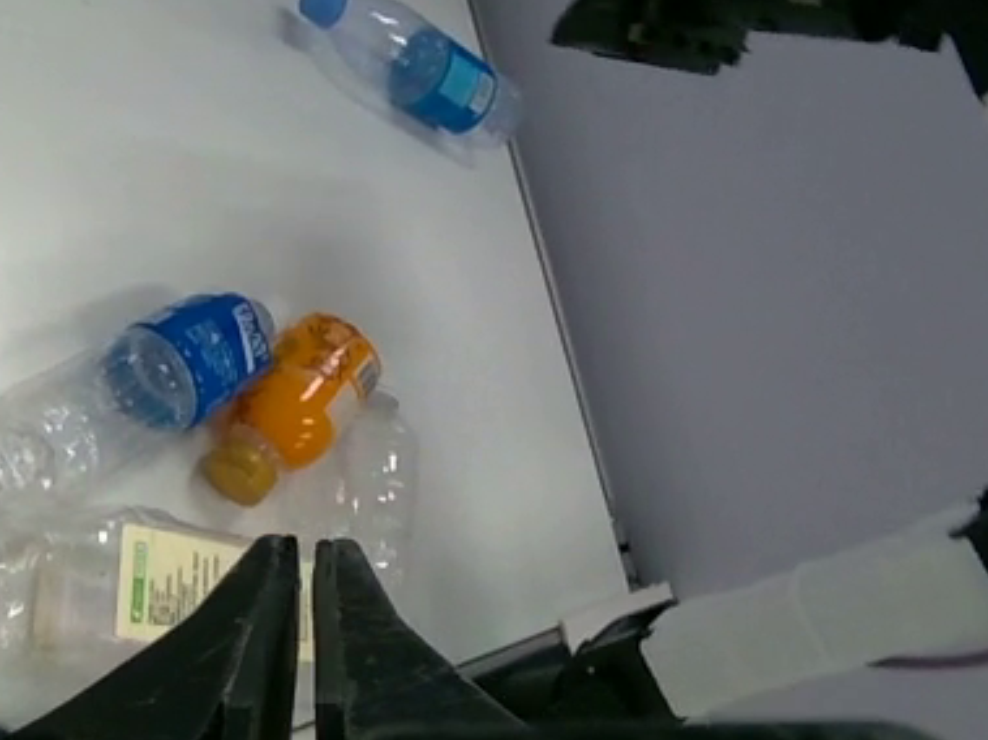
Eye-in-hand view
If the photo were mistakenly rotated 180 degrees and then flipped top-to-bottom, which side of centre would the blue-labelled bottle at pixel (108, 407) be on, right or left?
right
After a 180-degree roll of the camera about its lens axis, is the blue-labelled bottle at pixel (108, 407) pictured to the right or left of the stubby orange bottle at pixel (293, 415)?
right
